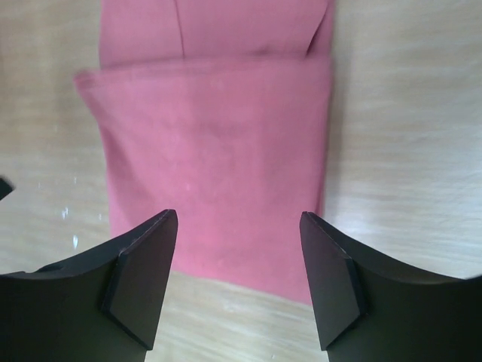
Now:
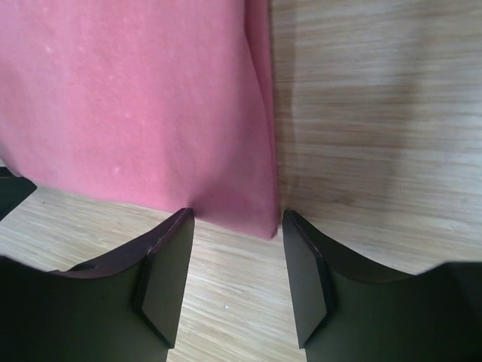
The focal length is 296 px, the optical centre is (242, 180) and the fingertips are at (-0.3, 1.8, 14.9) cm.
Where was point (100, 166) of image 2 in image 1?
[210, 257]
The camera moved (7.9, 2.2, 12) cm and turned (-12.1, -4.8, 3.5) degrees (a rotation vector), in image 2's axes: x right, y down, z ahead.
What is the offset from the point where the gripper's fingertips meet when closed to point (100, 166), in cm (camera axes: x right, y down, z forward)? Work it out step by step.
In image 1: (210, 257)
Lens distortion: small
Corrected for the turn = (210, 257) rotated by (12.1, 4.8, -3.5) degrees = (238, 194)
Parallax in x = 238 − 100 = 138 px
Pixels from centre = 238 − 242 = -4 px
Depth = (focal length × move right − pixels from centre × move ahead) ÷ parallax = (296 × 7.9 − (-4) × 12) ÷ 138 = (2338.4 − (-48)) ÷ 138 = 2386.4 ÷ 138 = 17.3 cm
Right of the camera = (x − centre x) × depth ÷ focal length = (100 − 242) × 17.3 ÷ 296 = -8.3 cm
Down from the camera = (y − centre y) × depth ÷ focal length = (166 − 180) × 17.3 ÷ 296 = -0.8 cm
Offset = (right, down, depth) − fingertips = (-8.3, -0.8, 17.3) − (-0.3, 1.8, 14.9) = (-8.0, -2.6, 2.4) cm
Would the fingertips close on that exact spot? no
